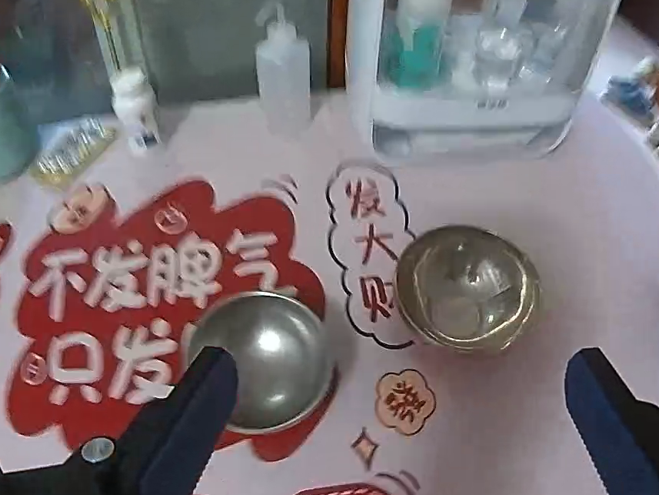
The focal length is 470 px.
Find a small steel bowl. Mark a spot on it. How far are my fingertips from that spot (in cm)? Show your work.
Where the fingertips would meet: at (395, 351), depth ≈ 13.1 cm
Small steel bowl: at (465, 288), depth ≈ 39.9 cm
Ahead = object depth - fingertip depth = 39.9 - 13.1 = 26.8 cm
Right of the fingertips ≈ 6.0 cm
Down from the fingertips ≈ 1.7 cm
Total distance = √(ahead² + right² + down²) = √(26.8² + 6.0² + 1.7²) = 27.5 cm
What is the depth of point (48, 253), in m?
0.41
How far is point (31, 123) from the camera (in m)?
0.47
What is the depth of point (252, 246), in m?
0.45
